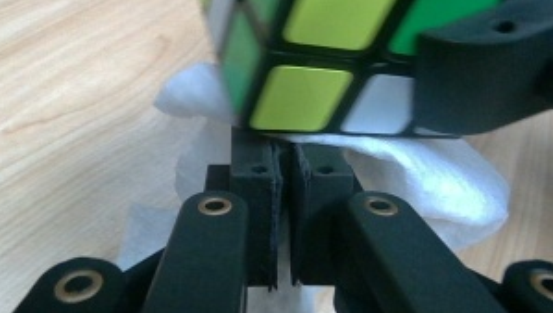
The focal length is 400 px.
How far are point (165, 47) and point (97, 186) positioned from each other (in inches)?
3.63

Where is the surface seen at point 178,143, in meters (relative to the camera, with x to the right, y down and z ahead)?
(-0.046, -0.006, 0.184)

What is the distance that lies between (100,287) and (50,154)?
4.75 inches

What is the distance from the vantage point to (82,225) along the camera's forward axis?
15.1 cm

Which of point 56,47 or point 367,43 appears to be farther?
point 56,47

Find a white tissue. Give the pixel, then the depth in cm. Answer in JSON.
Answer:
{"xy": [420, 176], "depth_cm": 11.7}

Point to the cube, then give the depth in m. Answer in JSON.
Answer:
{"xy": [326, 2], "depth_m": 0.049}

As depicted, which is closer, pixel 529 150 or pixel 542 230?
pixel 542 230

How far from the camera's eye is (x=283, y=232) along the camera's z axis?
105mm

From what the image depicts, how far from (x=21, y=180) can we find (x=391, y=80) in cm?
15.4

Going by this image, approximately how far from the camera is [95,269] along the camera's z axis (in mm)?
69

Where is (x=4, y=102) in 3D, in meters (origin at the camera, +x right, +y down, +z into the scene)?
(-0.125, -0.024, 0.171)

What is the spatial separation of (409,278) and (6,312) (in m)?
0.132

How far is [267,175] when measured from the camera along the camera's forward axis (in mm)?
92

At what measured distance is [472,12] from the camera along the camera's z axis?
0.055 m

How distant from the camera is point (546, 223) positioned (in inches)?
8.45

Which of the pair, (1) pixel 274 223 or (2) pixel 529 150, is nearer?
(1) pixel 274 223

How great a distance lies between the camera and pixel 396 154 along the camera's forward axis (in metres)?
0.114

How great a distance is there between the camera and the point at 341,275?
0.300 ft
